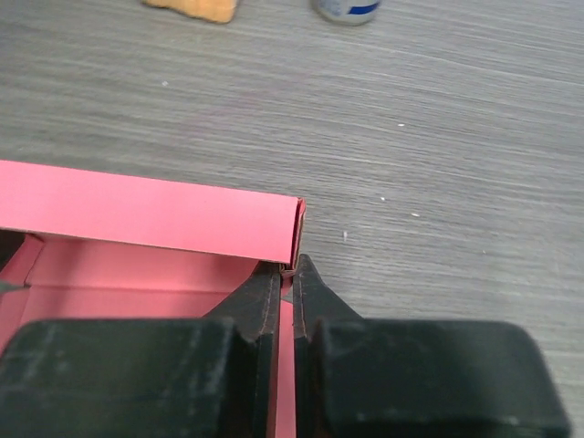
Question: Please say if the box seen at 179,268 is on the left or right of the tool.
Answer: left

